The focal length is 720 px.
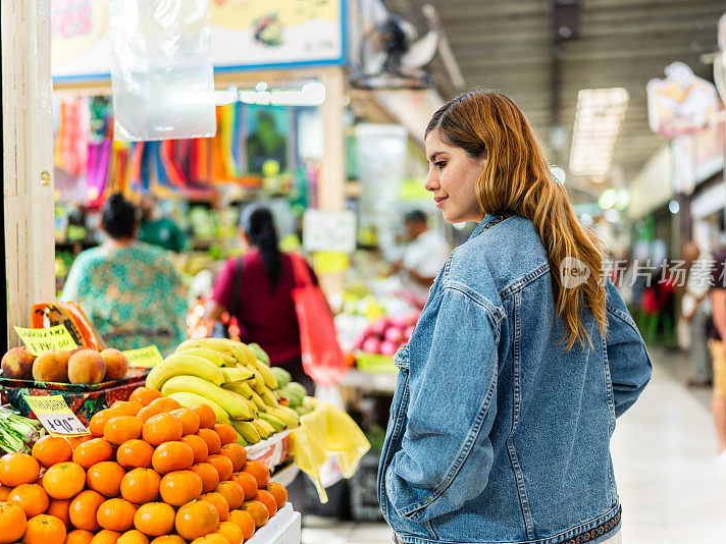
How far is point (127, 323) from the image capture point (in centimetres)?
368

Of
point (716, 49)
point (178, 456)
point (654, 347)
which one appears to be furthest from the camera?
point (654, 347)

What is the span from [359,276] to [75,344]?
5.34 meters

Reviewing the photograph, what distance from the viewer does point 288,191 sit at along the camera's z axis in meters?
7.06

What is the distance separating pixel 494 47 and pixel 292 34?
569 cm

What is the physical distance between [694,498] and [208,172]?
435cm

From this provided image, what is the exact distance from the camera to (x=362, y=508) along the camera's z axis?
4.17 meters

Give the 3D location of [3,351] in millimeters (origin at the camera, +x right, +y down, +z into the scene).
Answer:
(-1074, 239, 2170)

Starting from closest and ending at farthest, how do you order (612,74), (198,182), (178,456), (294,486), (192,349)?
1. (178,456)
2. (192,349)
3. (294,486)
4. (198,182)
5. (612,74)

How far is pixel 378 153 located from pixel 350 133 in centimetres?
134

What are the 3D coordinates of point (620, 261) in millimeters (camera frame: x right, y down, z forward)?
(1319, -55, 3650)

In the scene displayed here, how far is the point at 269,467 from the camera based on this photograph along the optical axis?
6.96 ft

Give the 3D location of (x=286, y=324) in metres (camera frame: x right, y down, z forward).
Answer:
(-0.43, 0.29, 4.03)

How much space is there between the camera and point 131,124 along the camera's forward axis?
7.90ft

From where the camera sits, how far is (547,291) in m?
1.45

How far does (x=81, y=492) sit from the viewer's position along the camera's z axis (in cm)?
151

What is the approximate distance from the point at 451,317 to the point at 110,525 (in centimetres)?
80

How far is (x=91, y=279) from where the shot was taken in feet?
12.0

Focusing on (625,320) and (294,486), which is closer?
(625,320)

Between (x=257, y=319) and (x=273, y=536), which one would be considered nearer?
(x=273, y=536)

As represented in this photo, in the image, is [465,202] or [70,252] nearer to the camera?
[465,202]

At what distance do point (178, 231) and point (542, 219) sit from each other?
5.36 meters

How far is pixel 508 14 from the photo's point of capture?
856 cm
